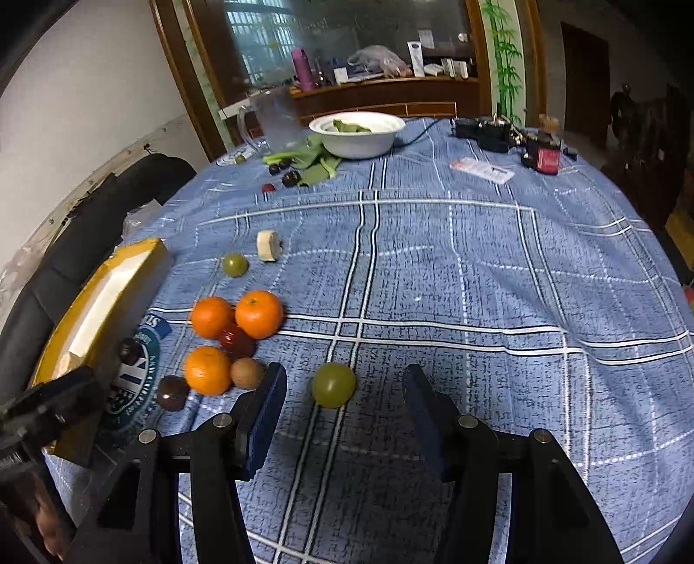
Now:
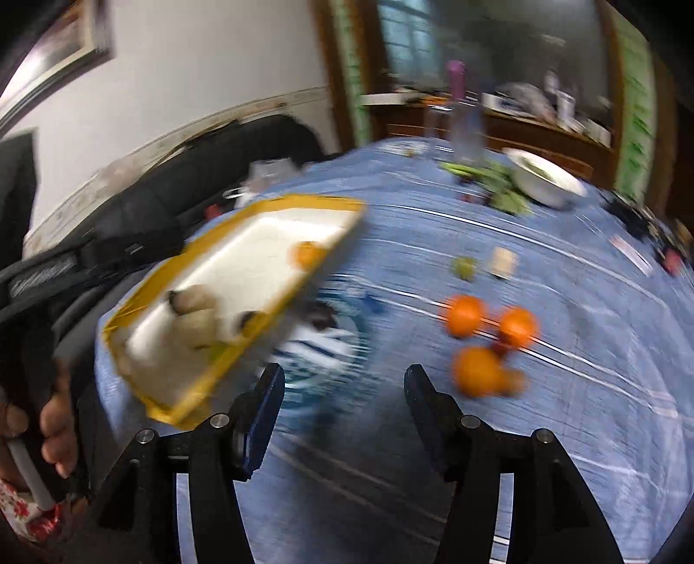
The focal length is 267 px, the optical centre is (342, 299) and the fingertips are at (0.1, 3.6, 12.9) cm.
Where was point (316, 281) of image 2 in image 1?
[122, 324]
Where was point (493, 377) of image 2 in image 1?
[215, 374]
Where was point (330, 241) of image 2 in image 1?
[126, 285]
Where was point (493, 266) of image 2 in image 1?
[259, 253]
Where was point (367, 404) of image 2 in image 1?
[148, 415]
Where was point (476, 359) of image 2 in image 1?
[193, 360]
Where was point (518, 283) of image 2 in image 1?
[288, 258]
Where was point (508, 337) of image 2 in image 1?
[242, 326]
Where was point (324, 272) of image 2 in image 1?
[128, 314]
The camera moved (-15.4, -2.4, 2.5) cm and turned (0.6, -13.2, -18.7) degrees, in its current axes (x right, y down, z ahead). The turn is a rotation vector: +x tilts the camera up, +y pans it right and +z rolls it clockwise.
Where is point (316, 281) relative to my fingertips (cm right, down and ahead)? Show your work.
Match in image 1: (122, 324)
Lens distortion: too large to triangulate
Depth: about 23.5 cm
Right of the camera = (x - centre x) * depth / focal length = (316 - 342) * 23.5 / 267 = -2.3 cm
Down from the camera = (y - centre y) * depth / focal length = (281 - 299) * 23.5 / 267 = -1.6 cm
From the fingertips = (right, down, depth) - fingertips = (-2.3, -1.6, 23.5) - (0.1, 3.6, 12.9) = (-2.4, -5.2, 10.6) cm
Would closing now pinch that exact spot? no
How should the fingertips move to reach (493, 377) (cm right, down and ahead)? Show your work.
Match in image 1: (215, 374)
Lens distortion: too large to triangulate
Depth: about 13.9 cm
Right of the camera: about 9.2 cm
Down from the camera: about 4.8 cm
From the fingertips = (right, down, depth) - fingertips = (9.2, 4.8, 13.9) - (0.1, 3.6, 12.9) = (9.1, 1.2, 1.0) cm
Would closing now pinch that exact spot? no
